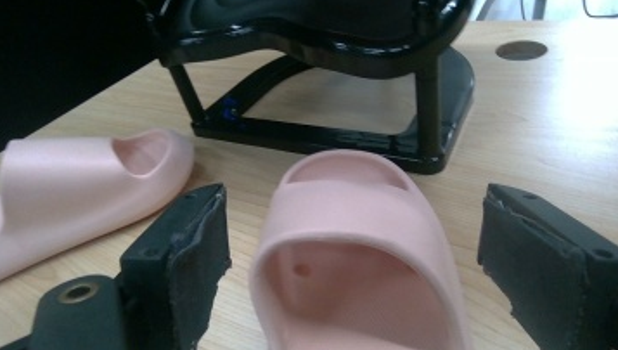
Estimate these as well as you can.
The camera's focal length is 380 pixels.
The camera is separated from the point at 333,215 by 16.4cm.
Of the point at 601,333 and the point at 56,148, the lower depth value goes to the point at 601,333.
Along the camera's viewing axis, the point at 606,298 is 6.4cm out.
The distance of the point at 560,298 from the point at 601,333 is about 0.8cm.
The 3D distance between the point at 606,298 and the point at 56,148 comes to 34.0cm.
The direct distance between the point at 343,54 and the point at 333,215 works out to 12.6cm.
